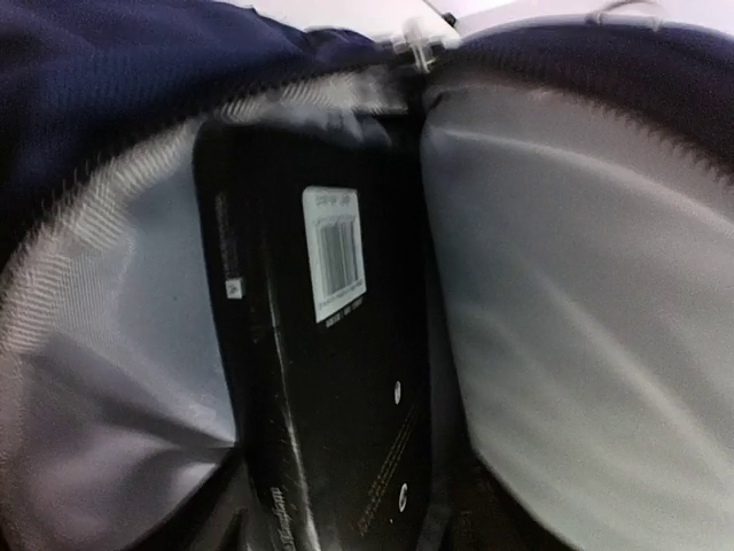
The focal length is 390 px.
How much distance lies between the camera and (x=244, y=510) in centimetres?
8.1

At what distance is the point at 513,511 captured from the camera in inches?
2.49

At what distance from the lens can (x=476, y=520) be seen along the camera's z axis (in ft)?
0.24

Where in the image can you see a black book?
(333, 379)

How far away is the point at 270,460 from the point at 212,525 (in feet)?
0.08

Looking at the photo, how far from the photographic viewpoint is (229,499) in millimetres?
75

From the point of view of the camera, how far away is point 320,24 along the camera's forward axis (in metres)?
0.27

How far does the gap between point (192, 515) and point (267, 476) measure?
2.9 cm

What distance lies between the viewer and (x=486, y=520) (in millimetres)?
69

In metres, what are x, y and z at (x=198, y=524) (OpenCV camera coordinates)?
(-0.031, 0.050, 0.061)

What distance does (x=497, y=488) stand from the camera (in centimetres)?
7.2

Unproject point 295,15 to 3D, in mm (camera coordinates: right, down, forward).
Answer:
(-46, -187, 246)

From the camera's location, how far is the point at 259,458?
88 millimetres
